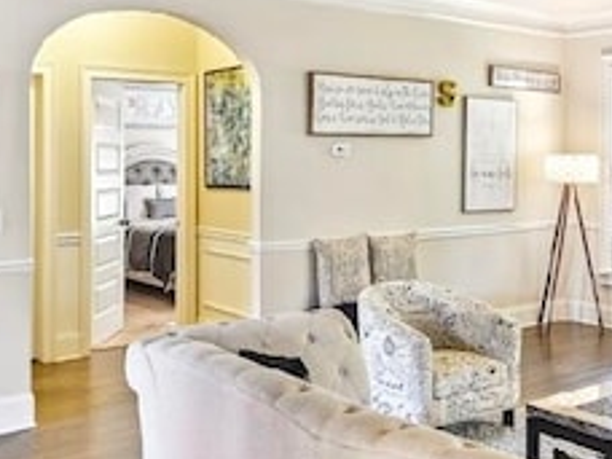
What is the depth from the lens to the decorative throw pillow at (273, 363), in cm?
305.3
